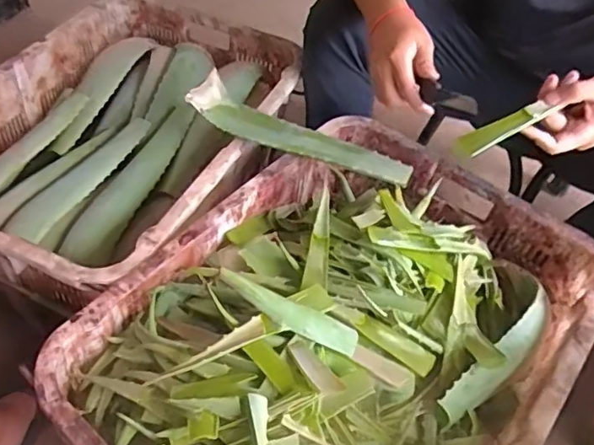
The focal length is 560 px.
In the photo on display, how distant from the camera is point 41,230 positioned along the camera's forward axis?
0.894m

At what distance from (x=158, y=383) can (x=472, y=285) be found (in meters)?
0.471

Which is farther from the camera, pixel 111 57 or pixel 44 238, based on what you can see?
pixel 111 57

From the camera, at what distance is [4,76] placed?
3.152ft

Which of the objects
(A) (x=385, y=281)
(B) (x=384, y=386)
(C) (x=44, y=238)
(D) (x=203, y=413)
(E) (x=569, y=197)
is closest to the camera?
(D) (x=203, y=413)

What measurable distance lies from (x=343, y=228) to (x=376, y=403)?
9.53 inches

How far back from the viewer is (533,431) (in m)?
0.663

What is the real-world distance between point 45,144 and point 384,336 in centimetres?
70.3

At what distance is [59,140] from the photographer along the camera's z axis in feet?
3.320

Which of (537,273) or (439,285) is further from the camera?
(537,273)

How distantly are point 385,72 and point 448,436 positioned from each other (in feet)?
1.472

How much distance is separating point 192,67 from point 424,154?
19.60 inches

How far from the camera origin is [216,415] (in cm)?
57.9

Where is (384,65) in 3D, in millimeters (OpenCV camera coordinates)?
(112, -207, 754)

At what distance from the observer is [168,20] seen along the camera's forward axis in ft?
3.916

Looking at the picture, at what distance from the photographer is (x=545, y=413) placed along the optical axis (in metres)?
0.678

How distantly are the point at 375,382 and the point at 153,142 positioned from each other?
0.591 meters

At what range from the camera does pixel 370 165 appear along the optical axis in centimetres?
87.4

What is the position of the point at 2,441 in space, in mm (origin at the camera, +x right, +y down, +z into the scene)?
(-425, 317, 779)

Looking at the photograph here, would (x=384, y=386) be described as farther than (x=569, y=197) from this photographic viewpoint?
No

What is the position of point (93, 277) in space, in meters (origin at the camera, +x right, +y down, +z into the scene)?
(-0.262, 0.071, 0.702)

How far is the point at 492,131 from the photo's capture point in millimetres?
689

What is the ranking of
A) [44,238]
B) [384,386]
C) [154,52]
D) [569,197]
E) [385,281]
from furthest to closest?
[569,197] > [154,52] > [44,238] > [385,281] > [384,386]
